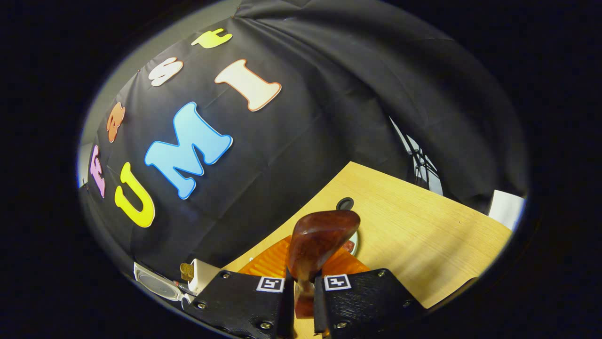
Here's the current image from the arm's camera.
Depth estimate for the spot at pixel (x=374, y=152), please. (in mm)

615

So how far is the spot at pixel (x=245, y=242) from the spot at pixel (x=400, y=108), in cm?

90.3

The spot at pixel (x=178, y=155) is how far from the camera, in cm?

45.6

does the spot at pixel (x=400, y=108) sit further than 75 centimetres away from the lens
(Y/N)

N

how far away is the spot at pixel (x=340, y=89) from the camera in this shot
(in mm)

528

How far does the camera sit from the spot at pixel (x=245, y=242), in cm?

59.7

